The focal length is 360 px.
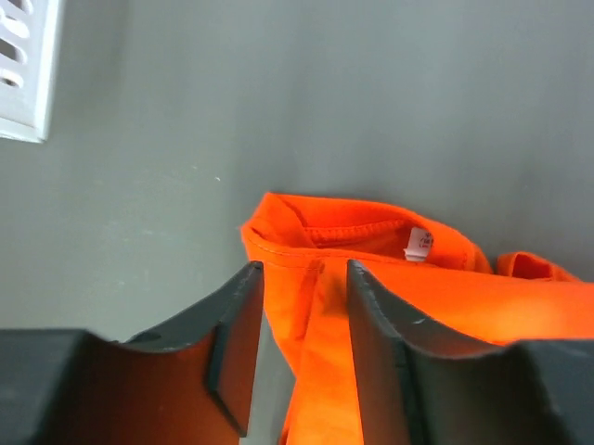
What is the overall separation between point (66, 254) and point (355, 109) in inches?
7.10

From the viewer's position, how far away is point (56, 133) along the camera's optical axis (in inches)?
7.70

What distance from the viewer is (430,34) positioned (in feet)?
0.666

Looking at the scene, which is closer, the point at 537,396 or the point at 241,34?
the point at 537,396

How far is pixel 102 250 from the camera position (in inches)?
7.91

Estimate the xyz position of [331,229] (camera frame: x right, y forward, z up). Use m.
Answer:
(0.016, 0.192, -0.003)

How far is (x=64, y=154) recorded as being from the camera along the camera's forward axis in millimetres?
197

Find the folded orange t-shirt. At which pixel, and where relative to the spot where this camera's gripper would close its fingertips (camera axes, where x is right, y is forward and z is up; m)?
[445, 287], offset (0.058, -0.002, -0.007)

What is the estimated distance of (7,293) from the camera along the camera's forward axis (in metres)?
0.200

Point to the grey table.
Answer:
(371,93)

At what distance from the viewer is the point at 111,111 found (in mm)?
196

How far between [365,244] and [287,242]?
4.3 centimetres

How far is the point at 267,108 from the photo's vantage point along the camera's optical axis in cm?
20.1

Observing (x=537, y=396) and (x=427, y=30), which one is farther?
(x=427, y=30)

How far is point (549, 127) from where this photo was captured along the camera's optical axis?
20.9 cm

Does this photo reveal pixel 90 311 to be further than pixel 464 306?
Yes

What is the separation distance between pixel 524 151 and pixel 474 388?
0.682 ft

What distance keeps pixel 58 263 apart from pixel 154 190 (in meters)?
0.068

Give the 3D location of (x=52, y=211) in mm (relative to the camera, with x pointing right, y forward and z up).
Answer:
(-138, 198, 6)
